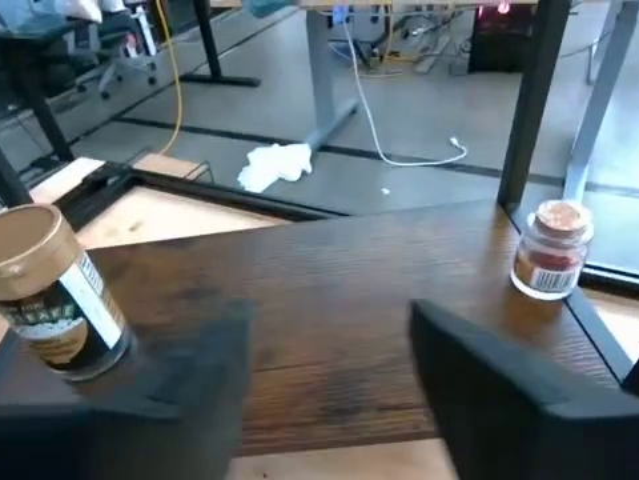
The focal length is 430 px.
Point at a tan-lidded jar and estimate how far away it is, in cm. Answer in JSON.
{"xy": [20, 255], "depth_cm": 22.8}
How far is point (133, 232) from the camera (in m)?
0.61
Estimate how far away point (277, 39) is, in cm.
381.3
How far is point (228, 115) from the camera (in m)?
2.74
